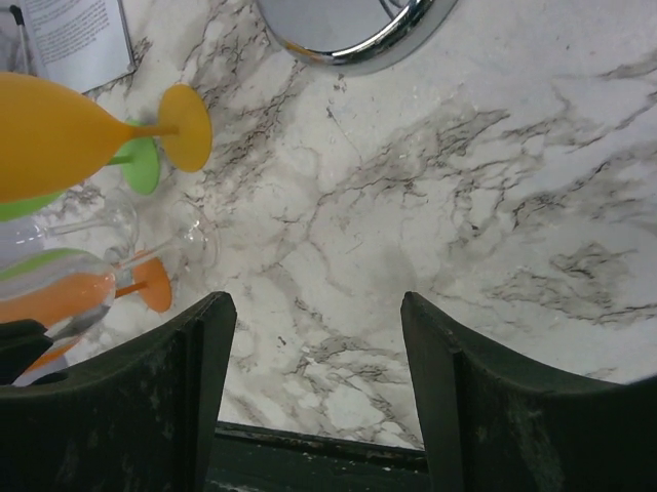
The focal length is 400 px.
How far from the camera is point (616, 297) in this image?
196 mm

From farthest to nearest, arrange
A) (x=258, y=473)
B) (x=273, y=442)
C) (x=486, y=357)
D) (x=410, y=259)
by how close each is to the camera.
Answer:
1. (x=258, y=473)
2. (x=273, y=442)
3. (x=410, y=259)
4. (x=486, y=357)

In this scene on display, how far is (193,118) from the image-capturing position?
0.342 m

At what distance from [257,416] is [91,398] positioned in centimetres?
37.9

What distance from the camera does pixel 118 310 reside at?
53.7cm

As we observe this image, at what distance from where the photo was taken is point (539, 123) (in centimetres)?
19.6

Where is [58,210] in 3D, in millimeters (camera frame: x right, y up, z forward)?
(-389, 55, 566)

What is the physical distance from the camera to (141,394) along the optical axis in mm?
78

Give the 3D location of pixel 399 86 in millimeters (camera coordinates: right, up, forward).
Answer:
(39, 94, 231)

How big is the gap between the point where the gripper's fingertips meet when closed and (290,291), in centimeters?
18.5

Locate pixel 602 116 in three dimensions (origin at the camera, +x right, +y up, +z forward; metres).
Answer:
(0.123, 0.060, 0.181)

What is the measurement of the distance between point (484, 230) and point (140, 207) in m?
0.361

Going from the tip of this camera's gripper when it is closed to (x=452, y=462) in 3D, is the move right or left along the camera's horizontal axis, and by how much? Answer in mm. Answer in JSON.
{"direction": "right", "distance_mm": 32}

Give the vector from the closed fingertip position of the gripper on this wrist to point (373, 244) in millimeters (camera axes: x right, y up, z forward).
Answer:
(34, 23, 122)

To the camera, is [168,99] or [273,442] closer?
[168,99]

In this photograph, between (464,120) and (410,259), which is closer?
(464,120)

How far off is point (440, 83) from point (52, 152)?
0.766 ft

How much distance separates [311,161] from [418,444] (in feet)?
0.725

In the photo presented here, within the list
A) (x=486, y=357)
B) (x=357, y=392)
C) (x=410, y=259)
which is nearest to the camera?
(x=486, y=357)

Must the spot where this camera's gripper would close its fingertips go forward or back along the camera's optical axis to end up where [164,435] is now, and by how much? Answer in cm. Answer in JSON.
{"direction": "back", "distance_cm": 6.1}

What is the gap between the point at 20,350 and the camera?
24.6 centimetres

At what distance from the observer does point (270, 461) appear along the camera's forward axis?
1.372ft

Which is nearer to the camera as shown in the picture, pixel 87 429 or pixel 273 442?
pixel 87 429

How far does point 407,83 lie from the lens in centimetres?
22.9

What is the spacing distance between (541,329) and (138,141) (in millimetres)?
384

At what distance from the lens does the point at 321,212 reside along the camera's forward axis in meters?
0.290

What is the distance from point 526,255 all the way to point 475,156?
0.198 feet
